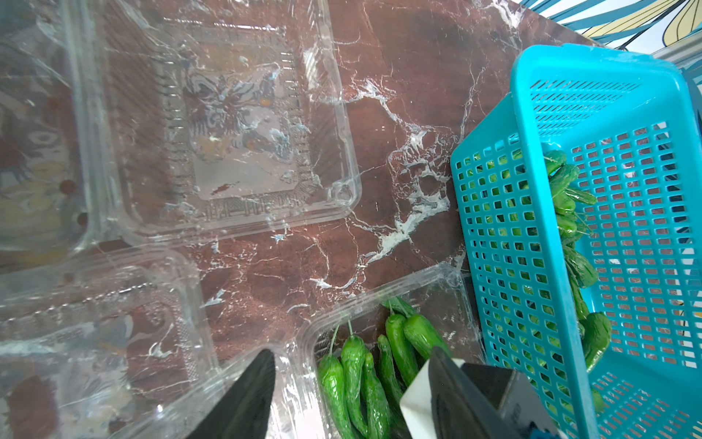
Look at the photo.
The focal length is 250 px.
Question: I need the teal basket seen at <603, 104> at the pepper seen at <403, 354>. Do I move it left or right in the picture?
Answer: left

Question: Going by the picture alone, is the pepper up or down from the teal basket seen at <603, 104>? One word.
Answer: down

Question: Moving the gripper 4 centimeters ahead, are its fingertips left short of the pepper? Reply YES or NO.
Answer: YES

